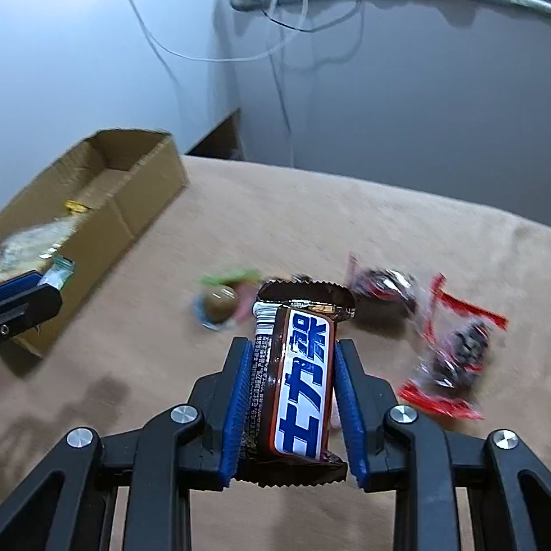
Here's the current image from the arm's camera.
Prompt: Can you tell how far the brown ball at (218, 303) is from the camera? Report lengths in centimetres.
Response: 24.7 cm

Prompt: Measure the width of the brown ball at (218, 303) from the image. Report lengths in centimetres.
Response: 2.6 cm

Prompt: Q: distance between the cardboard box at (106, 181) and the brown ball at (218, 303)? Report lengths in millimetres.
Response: 280 mm

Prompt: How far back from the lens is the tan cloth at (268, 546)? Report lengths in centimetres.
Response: 14.5 cm

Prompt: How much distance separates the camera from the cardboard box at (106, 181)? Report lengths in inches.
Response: 15.8 in

